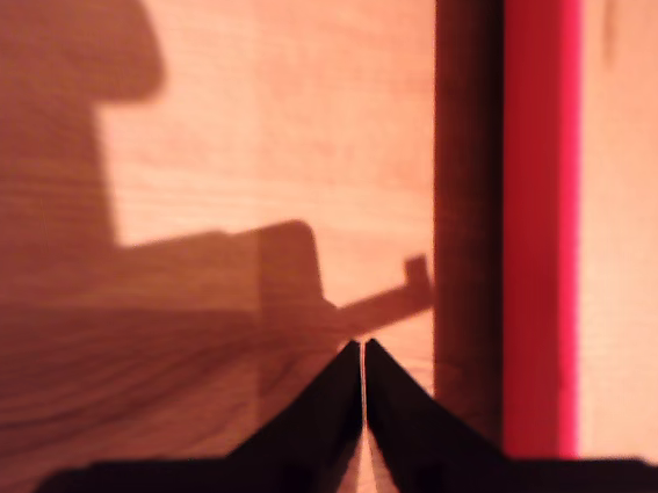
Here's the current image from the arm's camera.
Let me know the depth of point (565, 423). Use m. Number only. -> 0.133
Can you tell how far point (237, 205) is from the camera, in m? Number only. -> 0.135
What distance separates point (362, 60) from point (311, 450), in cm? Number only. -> 11.3
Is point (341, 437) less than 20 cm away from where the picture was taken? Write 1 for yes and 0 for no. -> 1
